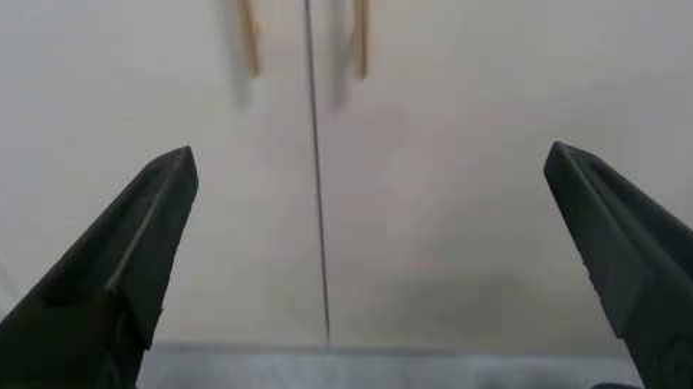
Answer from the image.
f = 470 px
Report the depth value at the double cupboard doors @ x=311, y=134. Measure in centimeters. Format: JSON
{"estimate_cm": 40.6}

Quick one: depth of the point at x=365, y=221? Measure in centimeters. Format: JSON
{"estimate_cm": 49.0}

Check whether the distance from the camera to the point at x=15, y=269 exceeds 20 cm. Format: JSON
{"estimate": true}

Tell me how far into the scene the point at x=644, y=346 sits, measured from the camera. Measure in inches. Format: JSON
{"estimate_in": 3.5}

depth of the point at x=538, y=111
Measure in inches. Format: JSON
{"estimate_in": 15.3}

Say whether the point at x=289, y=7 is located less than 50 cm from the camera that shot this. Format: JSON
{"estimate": true}

